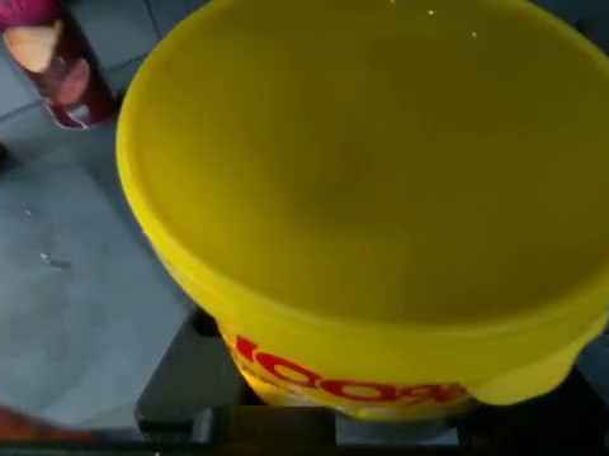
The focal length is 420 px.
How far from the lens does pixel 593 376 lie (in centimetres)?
23.1

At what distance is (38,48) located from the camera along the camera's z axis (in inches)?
14.28

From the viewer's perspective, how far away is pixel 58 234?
343 mm

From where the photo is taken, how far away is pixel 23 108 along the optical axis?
44.8 centimetres

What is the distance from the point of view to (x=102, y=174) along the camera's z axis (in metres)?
0.381

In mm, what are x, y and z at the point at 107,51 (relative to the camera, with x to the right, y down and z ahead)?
(-227, -204, 491)

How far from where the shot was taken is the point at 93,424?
254mm

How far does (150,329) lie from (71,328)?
56mm

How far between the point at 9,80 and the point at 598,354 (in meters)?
0.601

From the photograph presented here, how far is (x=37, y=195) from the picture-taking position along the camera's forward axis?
37.0cm

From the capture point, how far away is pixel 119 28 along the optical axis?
0.519 m

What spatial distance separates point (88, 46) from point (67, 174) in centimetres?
11.6

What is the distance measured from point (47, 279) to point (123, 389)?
0.114 metres

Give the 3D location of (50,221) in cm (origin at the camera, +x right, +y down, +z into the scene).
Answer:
(-20.9, -0.6, 35.2)

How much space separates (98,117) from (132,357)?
25.7cm

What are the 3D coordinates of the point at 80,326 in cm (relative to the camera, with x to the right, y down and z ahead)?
(-15.4, 6.8, 29.4)

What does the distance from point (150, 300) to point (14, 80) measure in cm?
35.6

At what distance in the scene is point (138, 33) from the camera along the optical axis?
49.7cm
